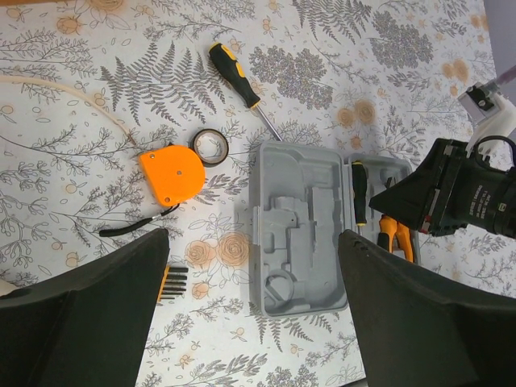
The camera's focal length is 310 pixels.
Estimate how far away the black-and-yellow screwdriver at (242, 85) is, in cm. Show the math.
True span ~ 13.5 cm
Edges: (213, 45), (281, 140)
Span in pixels = sqrt((281 - 213)**2 + (140 - 45)**2) = 117 px
Distance from the camera = focal length * true span / span in pixels = 310 * 13.5 / 117 = 35.8 cm
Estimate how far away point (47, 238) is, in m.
0.283
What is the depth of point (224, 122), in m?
0.372
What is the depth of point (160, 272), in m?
0.138
